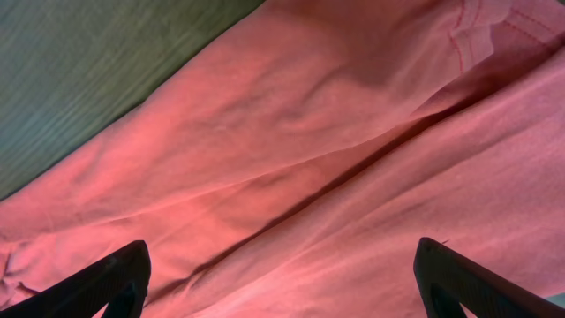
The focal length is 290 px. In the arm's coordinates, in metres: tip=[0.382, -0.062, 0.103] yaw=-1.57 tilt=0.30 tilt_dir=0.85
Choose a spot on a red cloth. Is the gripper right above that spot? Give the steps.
Red cloth: pixel (351, 132)
Spot straight below the gripper: (317, 170)
Gap right in the picture ≈ 0.022 m
Gap up in the picture ≈ 0.031 m
Picture right, in the arm's axes = (cos(yaw), sin(yaw)) = (cos(-1.57), sin(-1.57)) = (0.001, -1.000)
Picture up, in the arm's axes = (-sin(yaw), cos(yaw)) = (1.000, 0.001)
Move = gap right · picture right + gap up · picture up = 0.022 · (0.001, -1.000) + 0.031 · (1.000, 0.001) = (0.031, -0.022) m
New position = tip + move = (0.382, -0.062) + (0.031, -0.022) = (0.413, -0.084) m
Distance to move = √(0.031² + (-0.022)²) = 0.038 m
Lined up (within 0.02 m)? 0.038 ≥ 0.02, so no
